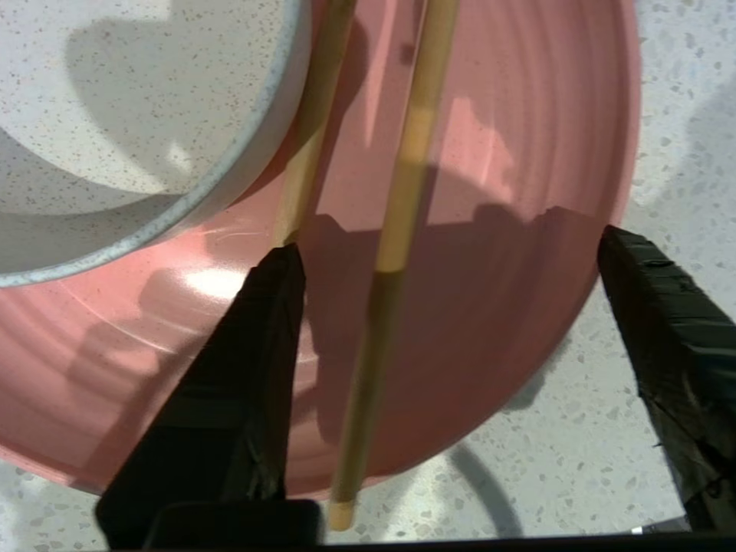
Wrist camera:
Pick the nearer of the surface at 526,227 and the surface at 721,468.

The surface at 721,468

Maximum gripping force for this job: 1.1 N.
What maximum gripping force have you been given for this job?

The maximum gripping force is 1.1 N.

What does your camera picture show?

It shows a close view of a plate holding a speckled bowl and two thin sticks, with dark gripper fingers on either side.

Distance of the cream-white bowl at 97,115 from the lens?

Around 14.3 centimeters

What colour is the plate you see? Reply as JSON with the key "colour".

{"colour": "pink"}

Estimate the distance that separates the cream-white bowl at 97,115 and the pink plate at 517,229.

Around 12.2 centimeters

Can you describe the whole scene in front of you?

A round plate sits on a pale speckled surface, with a bowl at its upper left and two thin, light-brown sticks lying beside it. One stick reaches over the near edge of the plate, and the other runs alongside the bowl. My dark gripper fingers are at the left and right, and shadows fall across the plate.

